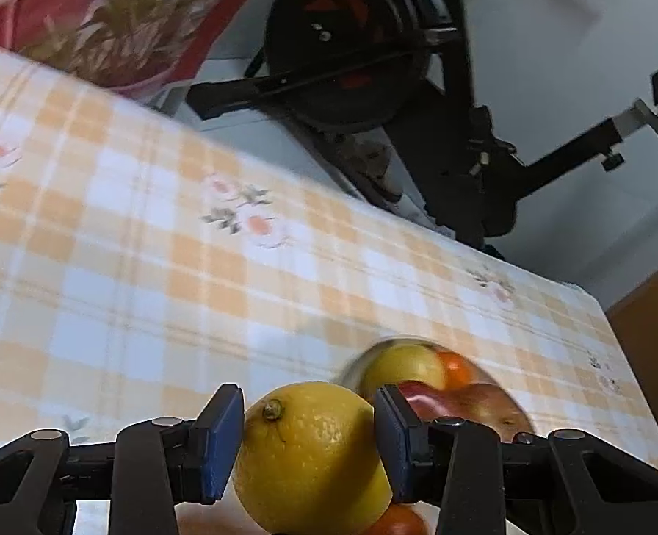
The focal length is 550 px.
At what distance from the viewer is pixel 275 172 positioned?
0.436 meters

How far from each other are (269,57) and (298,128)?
21.7 centimetres

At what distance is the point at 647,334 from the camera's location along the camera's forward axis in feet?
2.863

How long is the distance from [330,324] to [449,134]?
1.023m

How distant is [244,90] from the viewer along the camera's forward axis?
1.439m

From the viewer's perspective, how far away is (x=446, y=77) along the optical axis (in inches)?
48.46

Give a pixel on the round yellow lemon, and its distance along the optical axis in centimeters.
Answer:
(314, 462), 14.9 centimeters

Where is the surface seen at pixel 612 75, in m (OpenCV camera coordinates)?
(0.754, -0.504, 1.249)

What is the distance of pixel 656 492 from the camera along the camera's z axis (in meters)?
0.070

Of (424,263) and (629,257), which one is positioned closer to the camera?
(424,263)

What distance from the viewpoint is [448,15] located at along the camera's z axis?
117.7 cm

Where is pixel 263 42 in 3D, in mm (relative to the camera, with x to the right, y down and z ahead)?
(-179, -627, 1439)

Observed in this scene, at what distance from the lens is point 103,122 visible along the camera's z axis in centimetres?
34.8

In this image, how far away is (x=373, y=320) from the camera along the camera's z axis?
383 millimetres

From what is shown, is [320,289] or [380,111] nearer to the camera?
[320,289]

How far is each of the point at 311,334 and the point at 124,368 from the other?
126 millimetres

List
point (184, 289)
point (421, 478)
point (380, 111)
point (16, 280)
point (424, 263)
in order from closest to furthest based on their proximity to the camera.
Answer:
point (421, 478), point (16, 280), point (184, 289), point (424, 263), point (380, 111)

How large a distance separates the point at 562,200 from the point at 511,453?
4.861 ft

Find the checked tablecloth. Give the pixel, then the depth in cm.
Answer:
(24, 249), 25.0 cm
